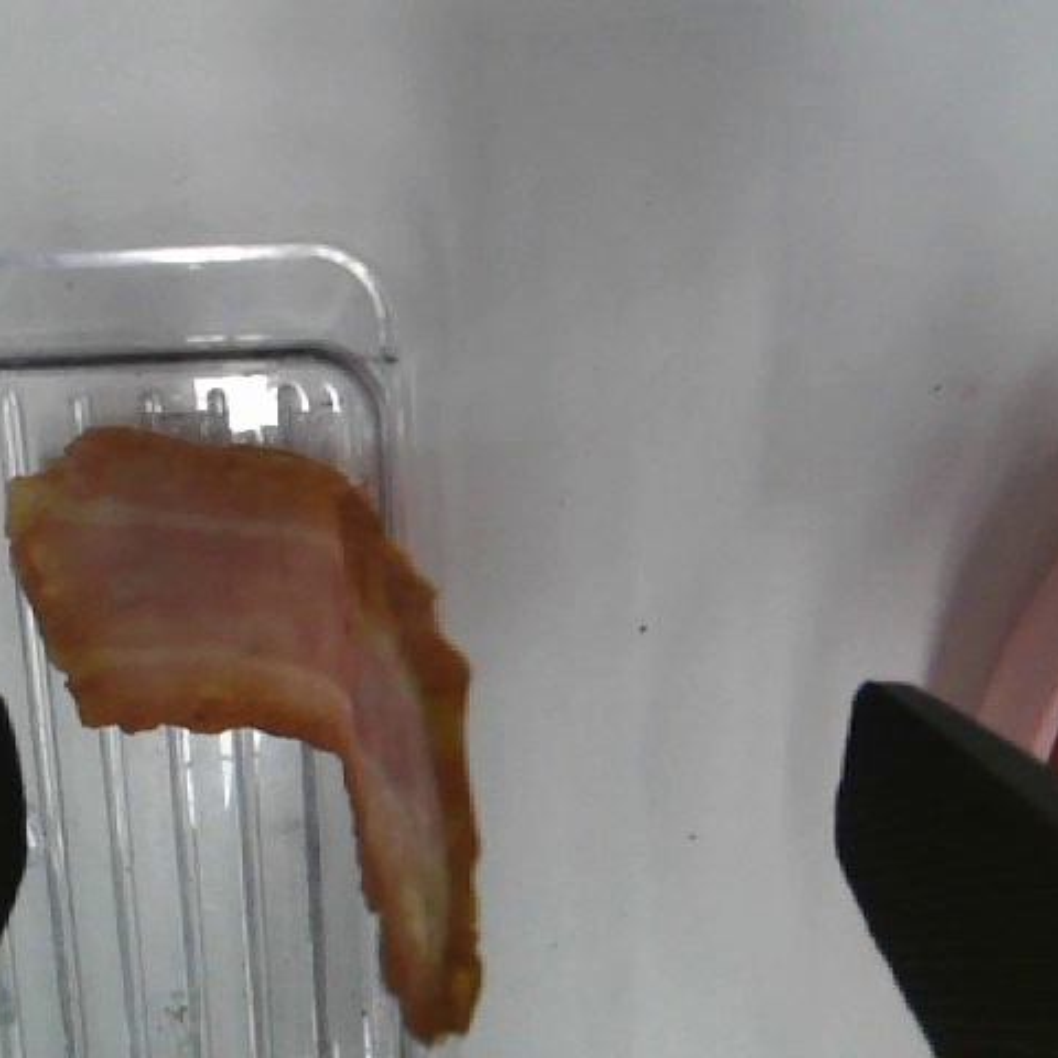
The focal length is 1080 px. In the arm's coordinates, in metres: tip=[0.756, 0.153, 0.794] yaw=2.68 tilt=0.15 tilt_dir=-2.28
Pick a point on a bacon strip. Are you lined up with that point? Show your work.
Bacon strip: at (217, 589)
Spot straight below the gripper: (429, 766)
Error right in the picture ≈ -0.030 m
Error up in the picture ≈ 0.003 m
Picture right, in the arm's axes = (cos(yaw), sin(yaw)) = (cos(2.68), sin(2.68)) = (-0.895, 0.445)
Picture up, in the arm's axes = (-sin(yaw), cos(yaw)) = (-0.445, -0.895)
Move = error right · picture right + error up · picture up = -0.030 · (-0.895, 0.445) + 0.003 · (-0.445, -0.895) = (0.026, -0.016) m
Goal = tip + move = (0.756, 0.153) + (0.026, -0.016) = (0.782, 0.137) m
Distance to move = √(0.026² + (-0.016)²) = 0.031 m
Lined up (within 0.02 m)? 0.031 ≥ 0.02, so no
